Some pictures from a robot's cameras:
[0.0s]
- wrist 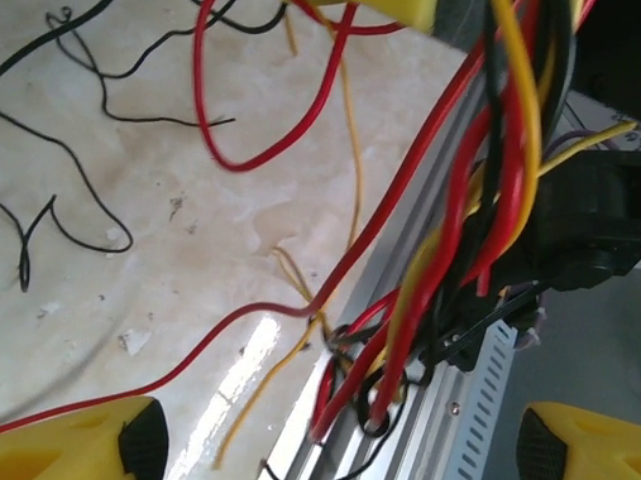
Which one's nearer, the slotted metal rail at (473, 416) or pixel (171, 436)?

pixel (171, 436)

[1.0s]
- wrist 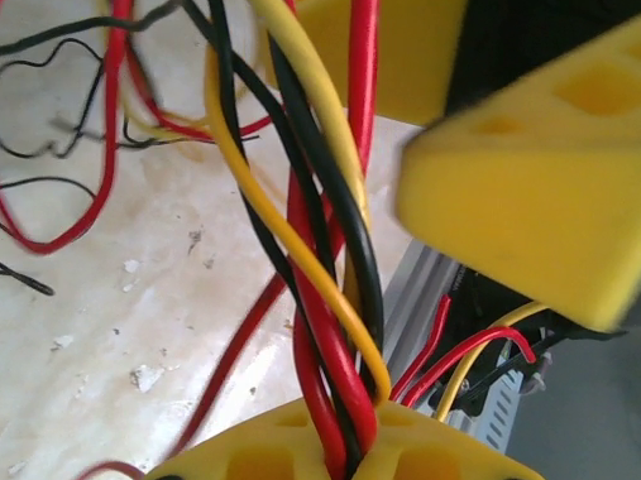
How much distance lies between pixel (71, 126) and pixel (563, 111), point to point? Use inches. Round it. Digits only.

10

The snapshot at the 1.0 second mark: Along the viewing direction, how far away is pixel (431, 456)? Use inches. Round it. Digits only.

3

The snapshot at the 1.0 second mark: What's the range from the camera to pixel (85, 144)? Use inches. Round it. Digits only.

10

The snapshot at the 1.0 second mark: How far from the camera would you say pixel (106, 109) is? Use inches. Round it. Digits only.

10

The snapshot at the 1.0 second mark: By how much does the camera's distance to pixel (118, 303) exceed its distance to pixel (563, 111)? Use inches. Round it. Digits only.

7

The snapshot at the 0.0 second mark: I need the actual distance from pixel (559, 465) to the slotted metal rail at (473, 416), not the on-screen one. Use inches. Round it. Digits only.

13

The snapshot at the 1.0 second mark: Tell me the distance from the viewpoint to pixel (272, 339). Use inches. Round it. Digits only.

12

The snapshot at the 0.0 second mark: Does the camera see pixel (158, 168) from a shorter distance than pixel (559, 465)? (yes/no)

no

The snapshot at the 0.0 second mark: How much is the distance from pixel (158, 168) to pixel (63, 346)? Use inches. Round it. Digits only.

4

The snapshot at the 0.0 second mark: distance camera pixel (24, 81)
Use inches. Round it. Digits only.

10

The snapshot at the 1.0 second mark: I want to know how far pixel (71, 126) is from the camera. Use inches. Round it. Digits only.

10

